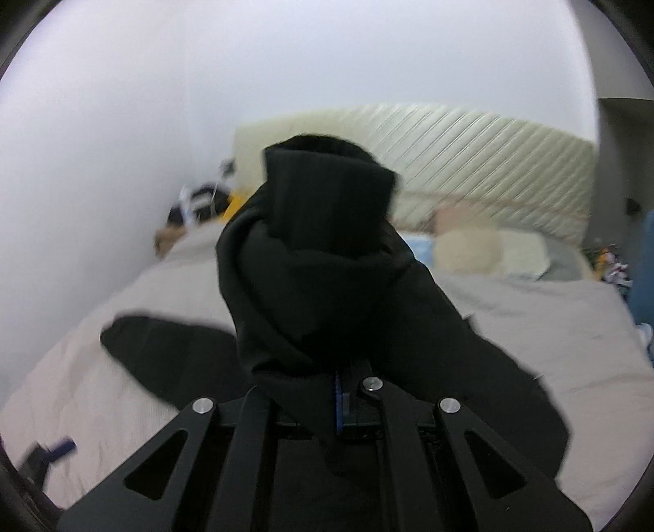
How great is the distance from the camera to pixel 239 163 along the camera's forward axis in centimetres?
118.1

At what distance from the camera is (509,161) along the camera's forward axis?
0.707 meters

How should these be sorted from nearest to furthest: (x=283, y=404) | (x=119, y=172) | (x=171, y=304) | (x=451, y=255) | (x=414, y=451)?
1. (x=414, y=451)
2. (x=283, y=404)
3. (x=171, y=304)
4. (x=451, y=255)
5. (x=119, y=172)

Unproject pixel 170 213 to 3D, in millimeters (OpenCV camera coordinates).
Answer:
(-928, -338, 1283)

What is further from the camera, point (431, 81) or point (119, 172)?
point (119, 172)

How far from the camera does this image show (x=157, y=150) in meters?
1.141

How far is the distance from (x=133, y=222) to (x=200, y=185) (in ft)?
1.787

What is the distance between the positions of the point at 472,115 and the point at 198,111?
1.507 meters

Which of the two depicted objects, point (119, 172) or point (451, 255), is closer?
point (451, 255)

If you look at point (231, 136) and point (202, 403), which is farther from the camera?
point (231, 136)

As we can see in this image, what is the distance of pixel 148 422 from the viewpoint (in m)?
0.307

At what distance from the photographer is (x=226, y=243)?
0.082m

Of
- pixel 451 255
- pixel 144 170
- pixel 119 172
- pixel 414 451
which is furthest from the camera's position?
pixel 144 170

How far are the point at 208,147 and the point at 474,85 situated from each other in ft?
4.876

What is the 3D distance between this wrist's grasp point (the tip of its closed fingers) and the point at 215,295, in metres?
0.599

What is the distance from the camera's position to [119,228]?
1031 millimetres

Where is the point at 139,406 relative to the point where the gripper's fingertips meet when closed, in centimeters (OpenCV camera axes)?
(-35.9, 22.8, 20.3)

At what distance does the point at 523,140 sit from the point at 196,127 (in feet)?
5.784

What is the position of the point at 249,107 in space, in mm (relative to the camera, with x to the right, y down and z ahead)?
(-404, -864, 1096)

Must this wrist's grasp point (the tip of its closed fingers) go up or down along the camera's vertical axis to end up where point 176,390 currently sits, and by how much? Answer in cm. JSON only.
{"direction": "down", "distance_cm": 16.8}

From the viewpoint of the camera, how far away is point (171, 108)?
112.0cm

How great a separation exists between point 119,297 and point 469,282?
1.108 metres

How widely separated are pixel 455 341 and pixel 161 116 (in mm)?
1744

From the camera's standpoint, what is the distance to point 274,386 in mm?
74

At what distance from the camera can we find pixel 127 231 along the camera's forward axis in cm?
107.9

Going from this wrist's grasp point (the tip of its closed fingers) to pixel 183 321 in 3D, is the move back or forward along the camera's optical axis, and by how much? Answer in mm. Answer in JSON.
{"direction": "forward", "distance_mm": 316}

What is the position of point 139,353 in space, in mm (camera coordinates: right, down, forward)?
(-377, 169, 390)
